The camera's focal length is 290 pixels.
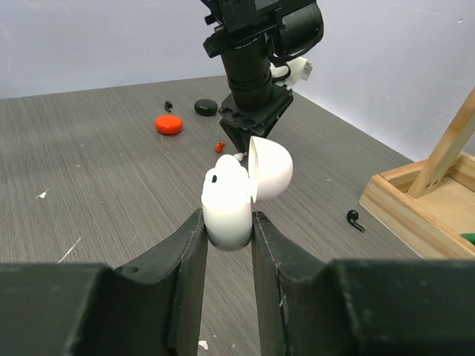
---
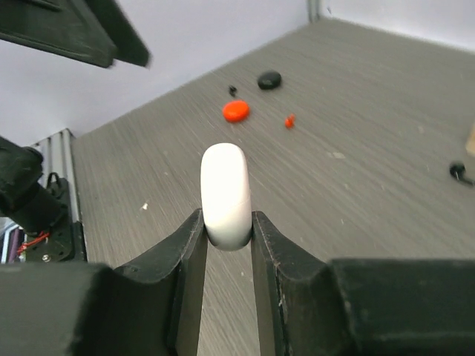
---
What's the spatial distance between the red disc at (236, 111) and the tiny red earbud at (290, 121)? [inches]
4.0 in

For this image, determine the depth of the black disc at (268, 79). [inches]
22.5 in

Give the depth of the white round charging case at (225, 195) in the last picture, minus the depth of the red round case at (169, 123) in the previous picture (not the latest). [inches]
-15.9 in

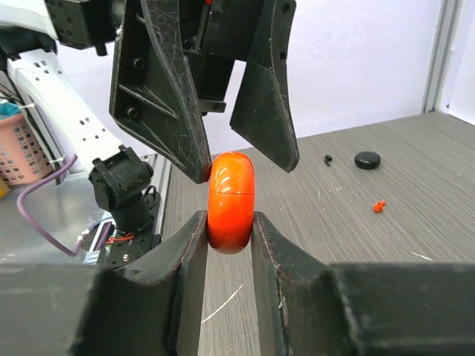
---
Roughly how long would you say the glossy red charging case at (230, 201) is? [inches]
1.8 in

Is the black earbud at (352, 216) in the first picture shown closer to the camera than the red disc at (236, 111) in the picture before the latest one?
yes

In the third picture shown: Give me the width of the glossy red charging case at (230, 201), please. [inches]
0.8 in

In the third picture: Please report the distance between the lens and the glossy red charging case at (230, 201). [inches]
4.8 in

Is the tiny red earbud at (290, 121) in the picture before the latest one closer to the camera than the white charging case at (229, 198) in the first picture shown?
no

